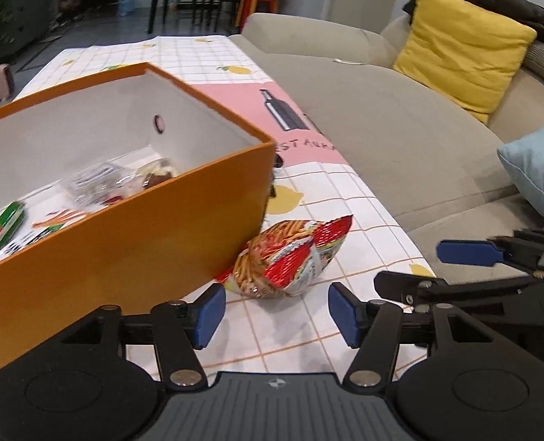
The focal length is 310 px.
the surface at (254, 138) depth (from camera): 8.3 inches
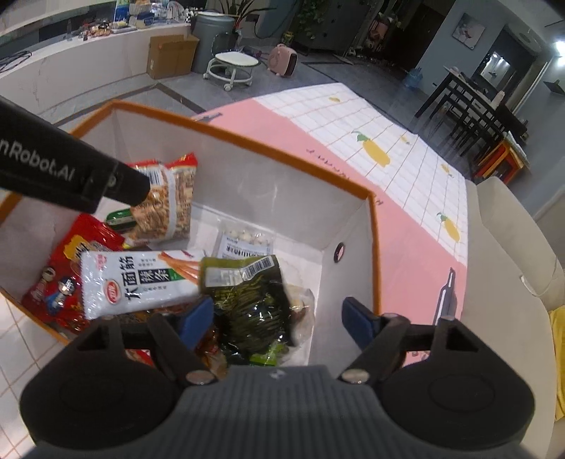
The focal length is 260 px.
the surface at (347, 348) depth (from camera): 7.3 inches
